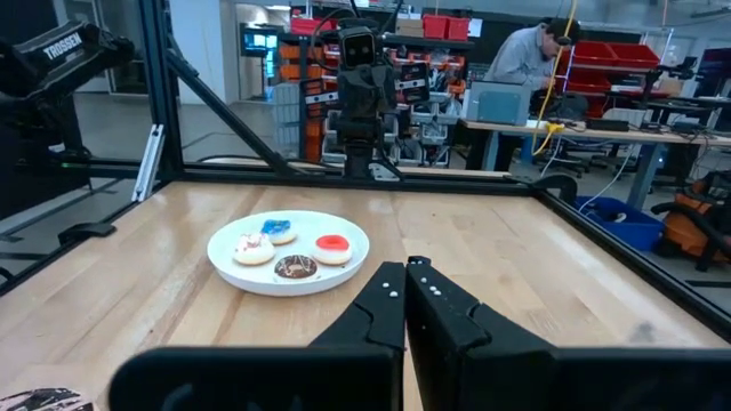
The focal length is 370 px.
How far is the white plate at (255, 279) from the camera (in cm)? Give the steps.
Real size ≈ 18.2 cm
Opposite edges: (208, 253), (367, 253)
Size in pixels = 367 − 208 = 159 px
Distance from the camera = focal length × real size / size in pixels = 370 × 18.2 / 159 = 42.4 cm
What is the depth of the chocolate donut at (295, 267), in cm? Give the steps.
Real size ≈ 4.8 cm
Opposite edges: (274, 267), (316, 267)
Size in pixels = 316 − 274 = 42 px
Distance from the camera = focal length × real size / size in pixels = 370 × 4.8 / 42 = 42.3 cm
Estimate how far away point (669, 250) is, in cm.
230.0
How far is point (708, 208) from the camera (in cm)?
213.2
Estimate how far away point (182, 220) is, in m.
0.54
